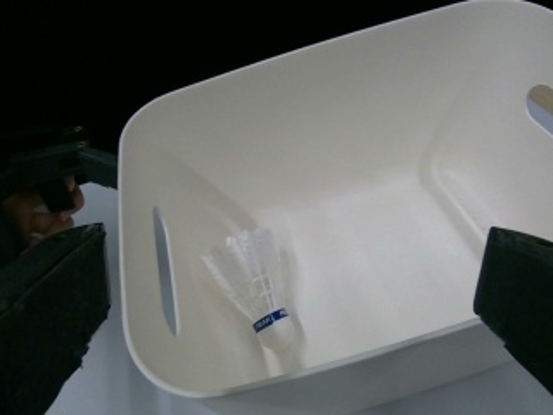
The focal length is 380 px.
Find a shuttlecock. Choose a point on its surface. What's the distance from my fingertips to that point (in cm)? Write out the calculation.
Where the fingertips would meet: at (283, 229), depth ≈ 11.2 cm
Shuttlecock: at (242, 263), depth ≈ 28.5 cm
Forward = object depth - fingertip depth = 28.5 - 11.2 = 17.3 cm
Right of the fingertips ≈ -1.7 cm
Down from the fingertips ≈ 3.6 cm
Distance = √(forward² + right² + down²) = √(17.3² + (-1.7)² + 3.6²) = 17.8 cm
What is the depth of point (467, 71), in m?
0.269
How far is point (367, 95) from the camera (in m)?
0.272
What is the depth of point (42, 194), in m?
0.256
